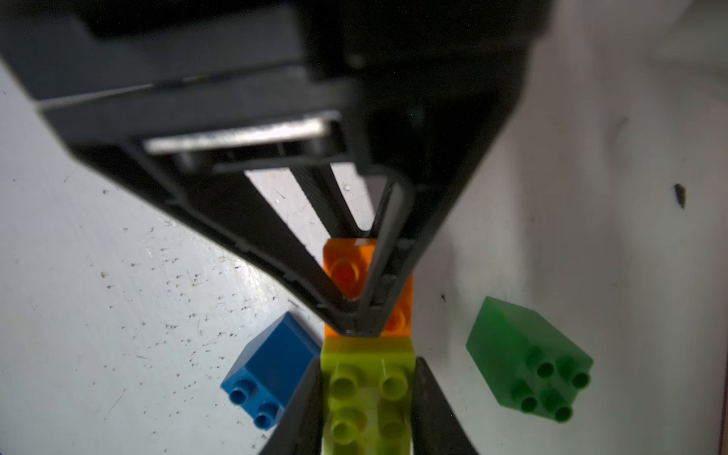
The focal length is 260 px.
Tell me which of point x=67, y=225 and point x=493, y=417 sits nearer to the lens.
Point x=67, y=225
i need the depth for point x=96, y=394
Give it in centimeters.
14.5 centimeters
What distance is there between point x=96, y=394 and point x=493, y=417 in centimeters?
23.0 centimeters
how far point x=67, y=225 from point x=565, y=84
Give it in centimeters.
24.0 centimeters
